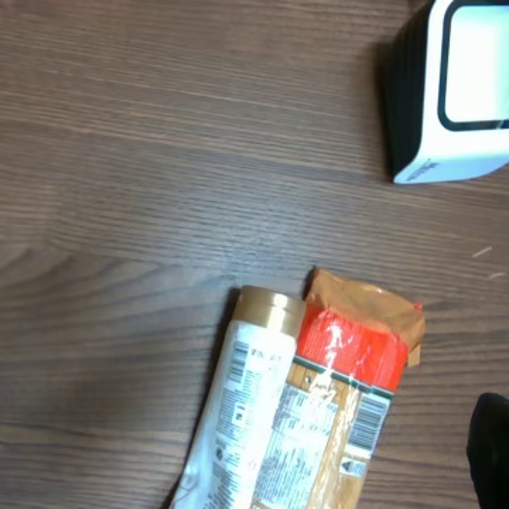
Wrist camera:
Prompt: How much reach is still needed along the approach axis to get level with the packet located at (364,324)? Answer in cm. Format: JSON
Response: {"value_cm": 20.5}

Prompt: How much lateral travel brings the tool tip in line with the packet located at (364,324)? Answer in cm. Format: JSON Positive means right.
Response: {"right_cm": 10.2}

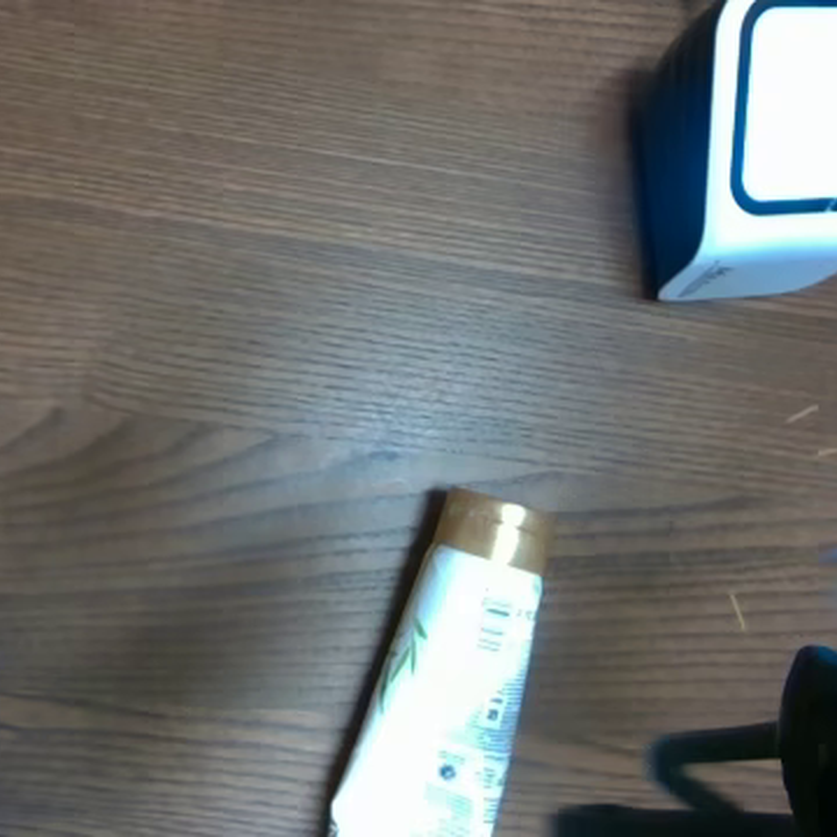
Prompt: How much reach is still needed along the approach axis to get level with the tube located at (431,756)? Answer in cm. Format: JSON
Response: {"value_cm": 13.9}

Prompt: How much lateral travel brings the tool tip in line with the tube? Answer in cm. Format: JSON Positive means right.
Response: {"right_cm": 2.2}

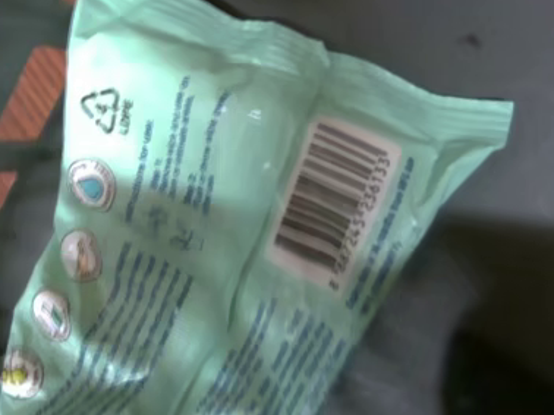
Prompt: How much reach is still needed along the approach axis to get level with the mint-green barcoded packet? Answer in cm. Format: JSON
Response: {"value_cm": 1.0}

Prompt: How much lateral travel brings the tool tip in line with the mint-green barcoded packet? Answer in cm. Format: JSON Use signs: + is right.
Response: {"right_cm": 1.0}

